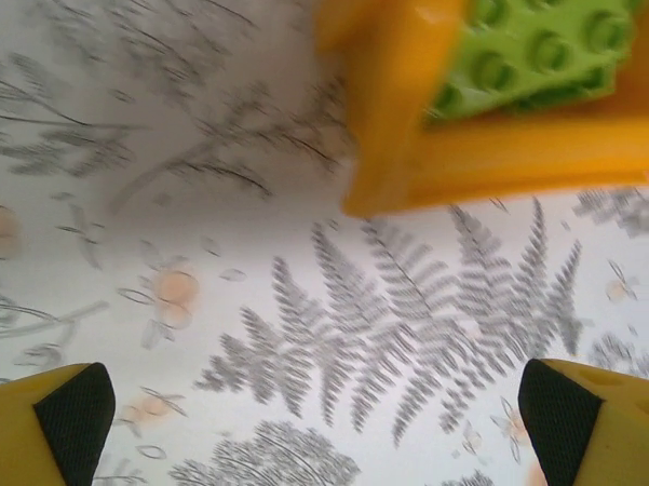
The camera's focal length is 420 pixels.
Question: If the next step is grabbing the lime green lego near 546,40, which way, left or right in the camera image, should the gripper head?
1. left 2. right
Answer: 2

Question: Turning the image 90 degrees clockwise, in which half would the lime green lego near 546,40 land, bottom or top?
1. top 2. bottom
Answer: 2

